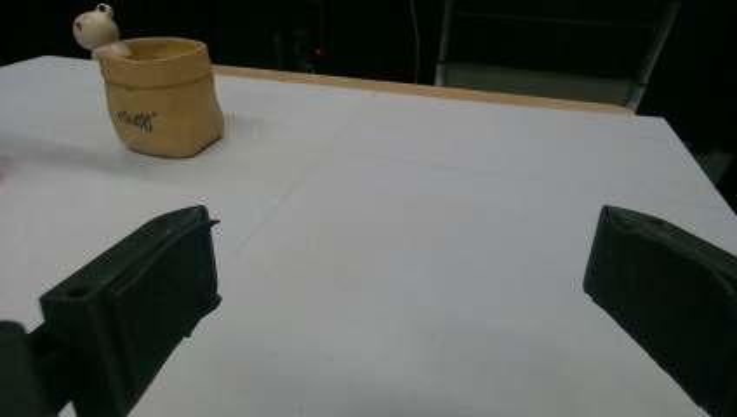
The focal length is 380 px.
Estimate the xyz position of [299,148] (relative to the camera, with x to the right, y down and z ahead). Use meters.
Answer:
(-0.056, -0.051, 0.313)

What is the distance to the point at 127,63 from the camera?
10.28 inches

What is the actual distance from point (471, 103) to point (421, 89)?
10.7cm

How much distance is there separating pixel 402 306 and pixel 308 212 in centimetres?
9.3

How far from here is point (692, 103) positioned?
4.560ft

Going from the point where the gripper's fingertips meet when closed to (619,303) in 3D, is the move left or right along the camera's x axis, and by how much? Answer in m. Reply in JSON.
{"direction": "right", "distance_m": 0.044}

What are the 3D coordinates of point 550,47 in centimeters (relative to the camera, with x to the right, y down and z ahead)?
(70.3, -62.1, 143.9)

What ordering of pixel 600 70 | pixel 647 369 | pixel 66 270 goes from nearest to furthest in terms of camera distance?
pixel 647 369
pixel 66 270
pixel 600 70

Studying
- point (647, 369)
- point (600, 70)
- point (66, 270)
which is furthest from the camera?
point (600, 70)

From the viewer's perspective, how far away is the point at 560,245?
221mm

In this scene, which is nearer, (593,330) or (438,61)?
(593,330)

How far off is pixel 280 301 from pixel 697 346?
6.23 inches

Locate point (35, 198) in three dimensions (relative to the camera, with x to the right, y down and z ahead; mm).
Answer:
(-225, -7, 254)

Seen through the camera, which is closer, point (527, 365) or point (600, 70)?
point (527, 365)

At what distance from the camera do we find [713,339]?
2.44 inches

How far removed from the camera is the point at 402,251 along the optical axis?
21.5cm

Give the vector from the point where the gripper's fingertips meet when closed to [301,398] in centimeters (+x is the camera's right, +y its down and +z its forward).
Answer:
(-3.5, 6.6, 3.5)

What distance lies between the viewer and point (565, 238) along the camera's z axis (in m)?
0.225

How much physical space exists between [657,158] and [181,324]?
365mm

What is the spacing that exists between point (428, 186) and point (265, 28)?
1.479 metres

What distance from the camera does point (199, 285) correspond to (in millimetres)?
81

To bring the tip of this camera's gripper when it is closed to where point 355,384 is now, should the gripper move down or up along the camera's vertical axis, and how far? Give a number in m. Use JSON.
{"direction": "down", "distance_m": 0.063}

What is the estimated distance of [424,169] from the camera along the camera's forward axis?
0.289 metres

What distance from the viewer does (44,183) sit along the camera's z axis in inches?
10.62

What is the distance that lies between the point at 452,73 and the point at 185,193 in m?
1.545

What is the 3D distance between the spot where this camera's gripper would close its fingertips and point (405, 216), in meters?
0.130

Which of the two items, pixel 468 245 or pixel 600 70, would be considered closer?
pixel 468 245
